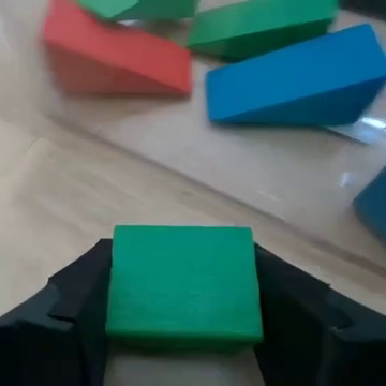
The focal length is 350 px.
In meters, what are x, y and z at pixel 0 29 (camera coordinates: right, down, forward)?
(-0.097, -0.083, 0.166)

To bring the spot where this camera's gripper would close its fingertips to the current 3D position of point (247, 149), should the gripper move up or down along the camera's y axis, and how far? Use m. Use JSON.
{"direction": "up", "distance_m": 0.036}

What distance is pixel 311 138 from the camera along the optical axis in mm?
146

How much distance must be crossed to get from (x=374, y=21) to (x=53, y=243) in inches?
7.54

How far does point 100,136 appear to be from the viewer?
13.6 cm

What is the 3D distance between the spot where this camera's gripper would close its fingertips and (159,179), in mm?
32

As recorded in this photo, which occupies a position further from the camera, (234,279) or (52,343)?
(234,279)

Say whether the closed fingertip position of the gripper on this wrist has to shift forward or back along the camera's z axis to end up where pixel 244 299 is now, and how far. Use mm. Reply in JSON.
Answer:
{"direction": "back", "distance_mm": 23}

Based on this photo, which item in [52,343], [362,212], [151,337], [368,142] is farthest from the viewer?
[368,142]

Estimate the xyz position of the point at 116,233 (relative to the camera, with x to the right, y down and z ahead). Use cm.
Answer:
(-2.1, 1.1, 9.3)

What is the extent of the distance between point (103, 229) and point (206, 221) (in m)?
0.04

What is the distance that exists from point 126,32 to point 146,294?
10.7 cm

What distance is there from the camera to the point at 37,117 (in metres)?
0.14

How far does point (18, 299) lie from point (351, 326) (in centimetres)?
8.8

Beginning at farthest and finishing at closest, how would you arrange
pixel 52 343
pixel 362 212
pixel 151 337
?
pixel 362 212 → pixel 151 337 → pixel 52 343

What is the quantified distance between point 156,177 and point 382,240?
79 mm

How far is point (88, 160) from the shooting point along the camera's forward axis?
130 mm

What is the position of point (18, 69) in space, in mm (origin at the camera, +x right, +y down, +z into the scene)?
(-80, -57, 152)

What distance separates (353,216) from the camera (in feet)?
0.42

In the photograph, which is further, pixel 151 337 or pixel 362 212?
pixel 362 212

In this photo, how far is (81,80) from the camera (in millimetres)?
140

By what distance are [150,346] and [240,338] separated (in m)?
0.03

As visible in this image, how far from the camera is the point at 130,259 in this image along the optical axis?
0.09 m

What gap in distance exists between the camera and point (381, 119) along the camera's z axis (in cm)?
15.3

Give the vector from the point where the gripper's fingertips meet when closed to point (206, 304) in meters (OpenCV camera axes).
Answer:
(0.006, 0.008, -0.024)

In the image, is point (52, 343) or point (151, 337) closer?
point (52, 343)

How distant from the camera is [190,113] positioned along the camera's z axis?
0.15 metres
